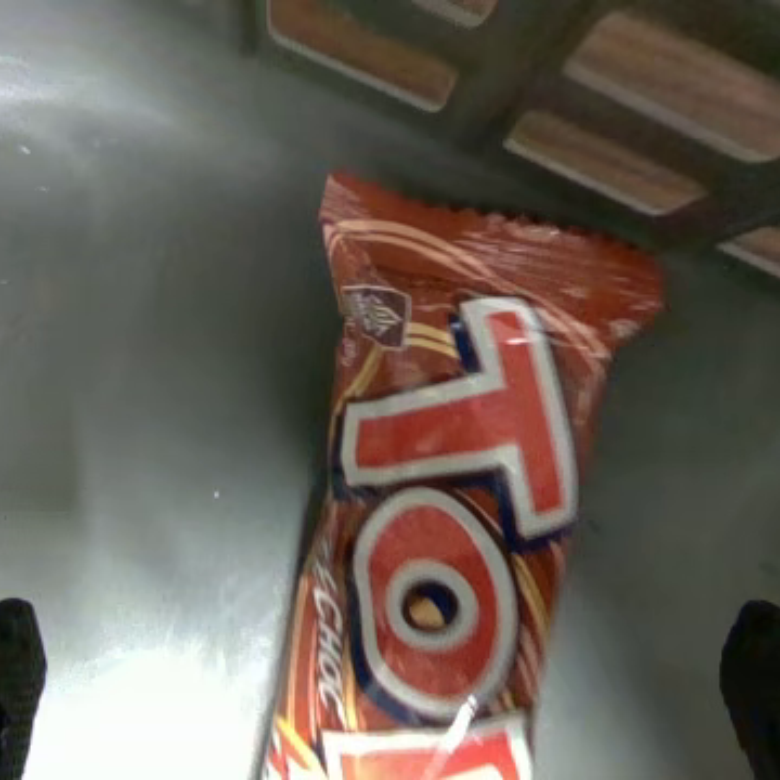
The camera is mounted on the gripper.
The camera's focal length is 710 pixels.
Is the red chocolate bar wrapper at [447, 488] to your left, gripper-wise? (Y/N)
N
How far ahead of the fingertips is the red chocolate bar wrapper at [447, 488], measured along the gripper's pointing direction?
0.5 inches
